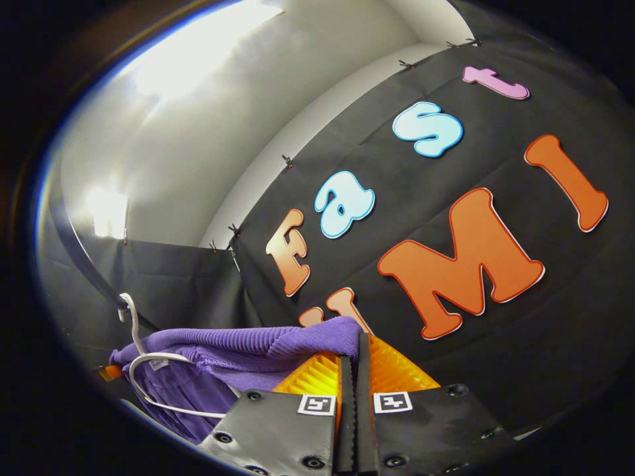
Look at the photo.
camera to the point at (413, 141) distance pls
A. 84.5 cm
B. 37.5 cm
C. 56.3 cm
C
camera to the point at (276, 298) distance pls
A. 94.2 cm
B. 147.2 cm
A
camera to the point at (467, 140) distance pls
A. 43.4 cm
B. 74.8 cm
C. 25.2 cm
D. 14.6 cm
A
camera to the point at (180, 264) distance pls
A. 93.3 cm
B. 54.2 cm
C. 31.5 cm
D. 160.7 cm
A
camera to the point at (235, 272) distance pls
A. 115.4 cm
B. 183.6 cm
A
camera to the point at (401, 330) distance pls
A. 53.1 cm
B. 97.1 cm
A
